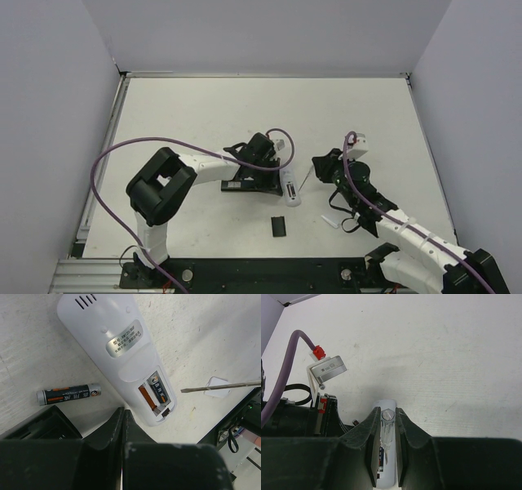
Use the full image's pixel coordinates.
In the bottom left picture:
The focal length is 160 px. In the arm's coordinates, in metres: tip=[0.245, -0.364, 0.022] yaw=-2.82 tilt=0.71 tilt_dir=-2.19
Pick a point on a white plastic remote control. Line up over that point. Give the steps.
White plastic remote control: pixel (118, 347)
Spot straight below the gripper: (121, 409)
Gap right in the picture ~ -0.014 m
Gap up in the picture ~ 0.065 m
Picture right, in the arm's axes = (cos(yaw), sin(yaw)) = (cos(-2.82), sin(-2.82)) = (-0.949, -0.316)
Picture up, in the arm's axes = (-sin(yaw), cos(yaw)) = (0.316, -0.949)
Move = gap right * picture right + gap up * picture up = -0.014 * (-0.949, -0.316) + 0.065 * (0.316, -0.949) = (0.034, -0.057) m
Goal = tip + move = (0.245, -0.364) + (0.034, -0.057) = (0.279, -0.421) m
Distance to move = sqrt(0.034**2 + (-0.057)**2) = 0.066 m
Lined up to begin with (within 0.02 m)? 0.066 >= 0.02, so no
